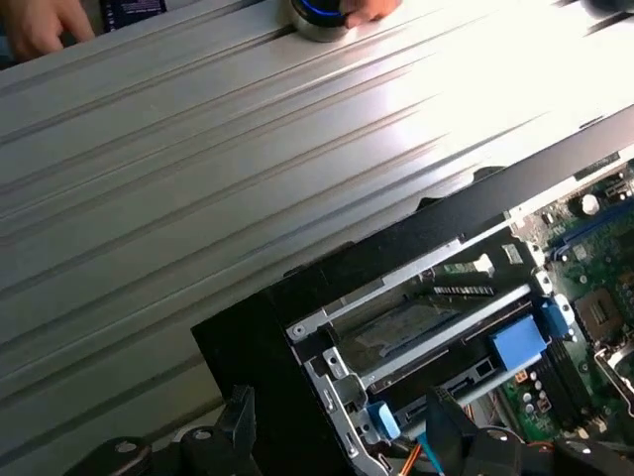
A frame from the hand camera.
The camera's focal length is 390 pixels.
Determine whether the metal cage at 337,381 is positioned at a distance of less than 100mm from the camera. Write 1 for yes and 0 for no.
0

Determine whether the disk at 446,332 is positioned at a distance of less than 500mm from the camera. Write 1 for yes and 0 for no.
1

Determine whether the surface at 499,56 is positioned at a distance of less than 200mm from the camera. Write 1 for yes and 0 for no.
0

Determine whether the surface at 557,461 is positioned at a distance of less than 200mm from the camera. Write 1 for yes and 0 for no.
1

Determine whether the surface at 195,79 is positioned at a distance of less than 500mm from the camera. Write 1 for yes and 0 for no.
1

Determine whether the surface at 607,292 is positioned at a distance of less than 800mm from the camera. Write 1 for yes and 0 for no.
1

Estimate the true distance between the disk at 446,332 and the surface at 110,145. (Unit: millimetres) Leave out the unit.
310

